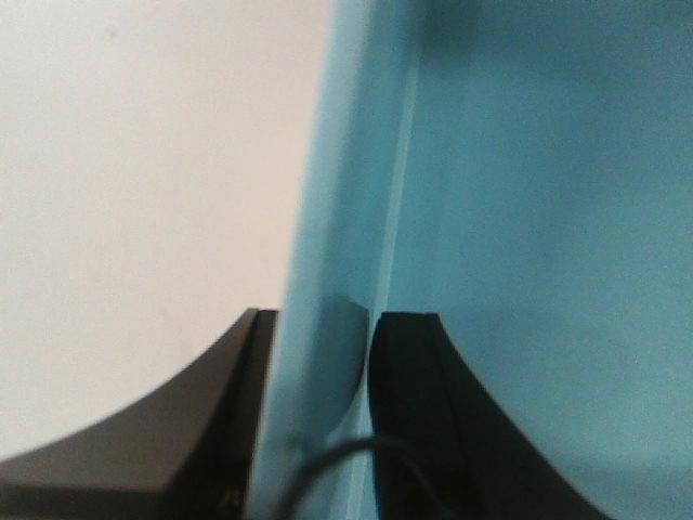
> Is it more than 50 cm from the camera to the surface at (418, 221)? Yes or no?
No
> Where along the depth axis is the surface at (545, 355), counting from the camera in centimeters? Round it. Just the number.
18
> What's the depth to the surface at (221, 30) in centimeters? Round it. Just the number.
19
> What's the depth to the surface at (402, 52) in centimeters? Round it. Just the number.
18
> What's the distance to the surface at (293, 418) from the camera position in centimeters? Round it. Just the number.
8
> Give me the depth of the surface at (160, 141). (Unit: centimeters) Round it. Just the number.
20
